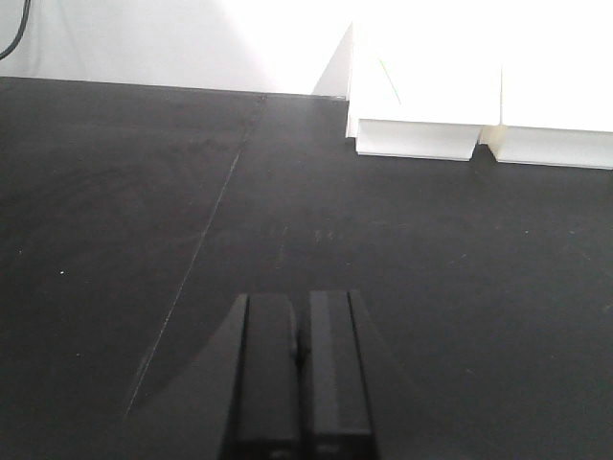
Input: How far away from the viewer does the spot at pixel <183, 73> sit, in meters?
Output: around 0.72 meters
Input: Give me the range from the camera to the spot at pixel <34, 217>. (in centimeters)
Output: around 41 centimeters
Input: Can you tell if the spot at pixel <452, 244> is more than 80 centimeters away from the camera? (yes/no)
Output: no
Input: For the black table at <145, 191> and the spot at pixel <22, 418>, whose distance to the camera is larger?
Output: the black table at <145, 191>
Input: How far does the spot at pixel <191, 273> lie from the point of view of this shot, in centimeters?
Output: around 36 centimeters
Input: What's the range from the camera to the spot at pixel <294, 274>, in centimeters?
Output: around 37 centimeters
